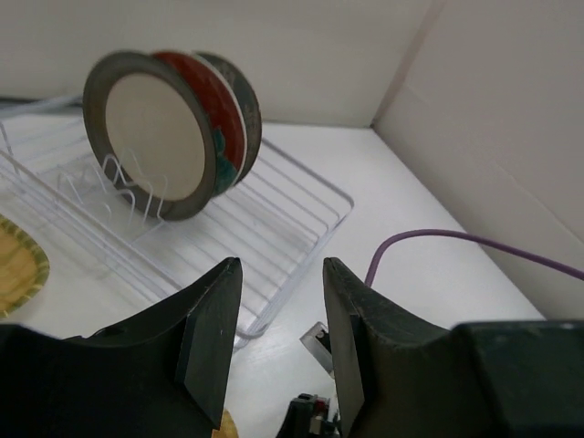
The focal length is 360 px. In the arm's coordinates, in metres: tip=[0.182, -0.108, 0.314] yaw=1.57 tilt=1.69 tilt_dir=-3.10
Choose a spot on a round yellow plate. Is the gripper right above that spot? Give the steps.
Round yellow plate: at (25, 268)
Where the gripper would land: below the picture
Gap right in the picture ~ -0.207 m
Gap up in the picture ~ 0.157 m
Picture right, in the arm's axes = (cos(yaw), sin(yaw)) = (cos(1.57), sin(1.57)) = (0.001, 1.000)
Picture up, in the arm's axes = (-sin(yaw), cos(yaw)) = (-1.000, 0.001)
Move = gap right * picture right + gap up * picture up = -0.207 * (0.001, 1.000) + 0.157 * (-1.000, 0.001) = (-0.157, -0.207) m
Target = tip + move = (0.182, -0.108) + (-0.157, -0.207) = (0.025, -0.315) m
Distance to move = sqrt((-0.157)**2 + (-0.207)**2) = 0.260 m
Lined up (within 0.02 m)? 0.260 >= 0.02, so no
